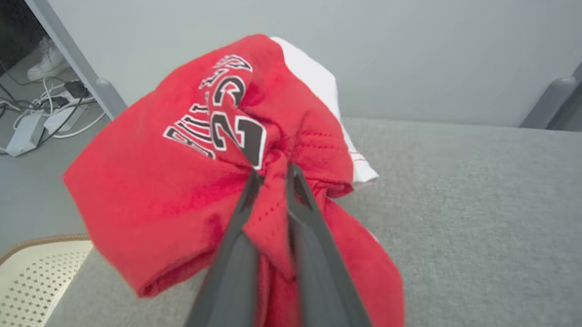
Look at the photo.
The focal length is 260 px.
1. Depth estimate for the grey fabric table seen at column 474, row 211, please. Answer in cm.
18.6
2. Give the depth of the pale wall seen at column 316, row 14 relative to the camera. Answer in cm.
43.3
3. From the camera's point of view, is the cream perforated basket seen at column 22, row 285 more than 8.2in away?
Yes.
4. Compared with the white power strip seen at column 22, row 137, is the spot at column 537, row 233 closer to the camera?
Yes.
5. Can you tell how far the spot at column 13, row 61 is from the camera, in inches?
42.8
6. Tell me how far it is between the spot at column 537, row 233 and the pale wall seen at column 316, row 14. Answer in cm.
41.7
